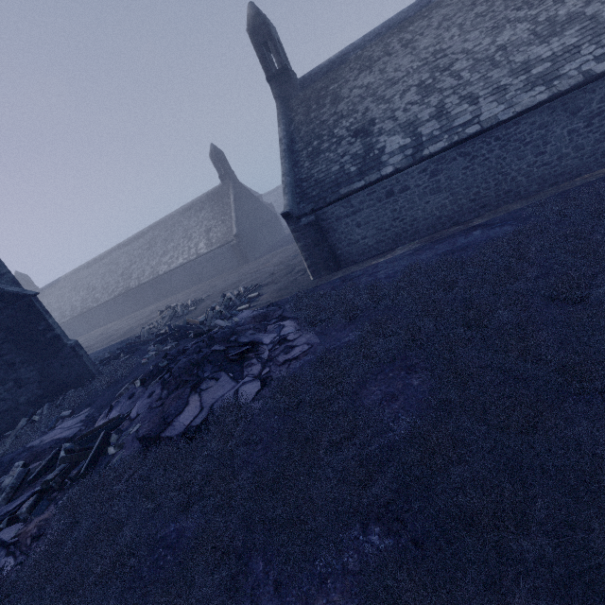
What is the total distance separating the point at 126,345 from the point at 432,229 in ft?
56.6

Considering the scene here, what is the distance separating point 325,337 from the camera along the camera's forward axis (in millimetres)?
8094

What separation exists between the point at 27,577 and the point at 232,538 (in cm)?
337

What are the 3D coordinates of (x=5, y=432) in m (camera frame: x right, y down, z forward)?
(-11.38, 4.97, 11.58)

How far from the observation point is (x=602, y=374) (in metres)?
3.53

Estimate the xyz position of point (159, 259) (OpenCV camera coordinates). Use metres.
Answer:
(-17.43, -5.23, 36.81)

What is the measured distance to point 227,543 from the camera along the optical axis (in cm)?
347

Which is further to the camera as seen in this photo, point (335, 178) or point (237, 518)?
point (335, 178)

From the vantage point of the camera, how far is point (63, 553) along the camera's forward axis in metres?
4.58

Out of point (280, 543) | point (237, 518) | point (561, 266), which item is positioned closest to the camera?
point (280, 543)

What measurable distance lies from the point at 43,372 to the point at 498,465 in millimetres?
16754

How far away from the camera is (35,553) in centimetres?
483

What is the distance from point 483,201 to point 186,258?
30366 millimetres

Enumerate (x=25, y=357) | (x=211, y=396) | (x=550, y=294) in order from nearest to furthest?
(x=550, y=294) → (x=211, y=396) → (x=25, y=357)

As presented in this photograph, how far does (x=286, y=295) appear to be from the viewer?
13633 mm

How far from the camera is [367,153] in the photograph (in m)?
12.4

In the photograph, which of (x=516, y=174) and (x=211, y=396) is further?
(x=516, y=174)

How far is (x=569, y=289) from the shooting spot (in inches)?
202

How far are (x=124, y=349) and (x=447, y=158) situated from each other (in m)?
18.2

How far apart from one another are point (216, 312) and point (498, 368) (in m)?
11.9

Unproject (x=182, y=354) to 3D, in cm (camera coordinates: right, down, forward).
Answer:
(-402, 176, 1017)

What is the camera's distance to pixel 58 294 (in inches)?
1829

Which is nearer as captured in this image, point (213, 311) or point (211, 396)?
point (211, 396)
